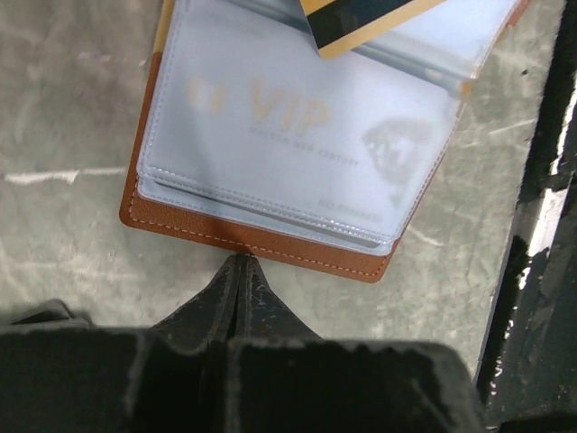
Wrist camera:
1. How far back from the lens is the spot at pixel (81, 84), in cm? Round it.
~12 cm
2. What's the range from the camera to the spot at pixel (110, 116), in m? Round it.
~0.12 m
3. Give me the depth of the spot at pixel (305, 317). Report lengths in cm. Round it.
~17 cm
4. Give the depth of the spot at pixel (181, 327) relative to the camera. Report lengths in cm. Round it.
~8 cm
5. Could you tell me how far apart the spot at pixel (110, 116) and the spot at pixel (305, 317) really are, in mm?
~109 mm
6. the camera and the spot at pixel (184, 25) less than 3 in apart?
no
